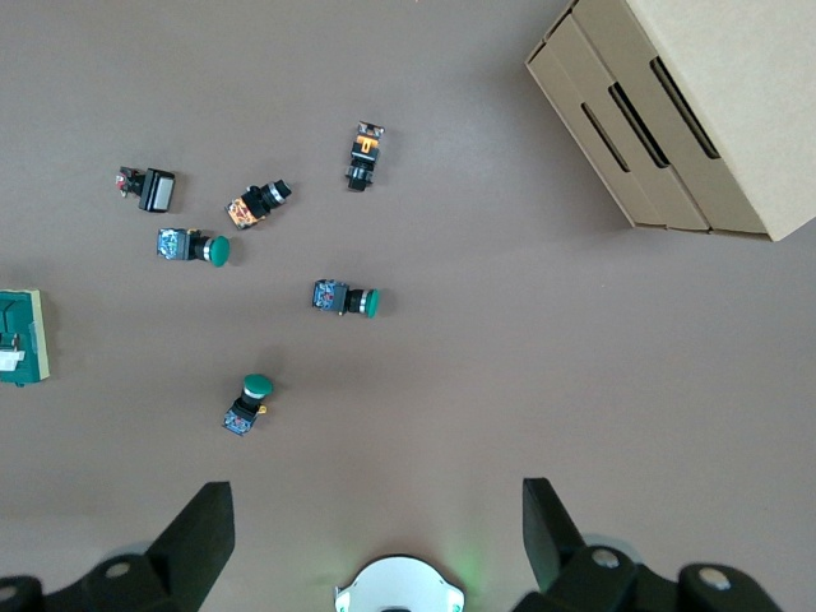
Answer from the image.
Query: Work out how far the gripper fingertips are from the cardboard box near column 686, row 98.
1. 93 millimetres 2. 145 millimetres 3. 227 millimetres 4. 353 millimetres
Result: 4
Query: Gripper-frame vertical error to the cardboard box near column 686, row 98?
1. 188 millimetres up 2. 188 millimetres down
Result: 1
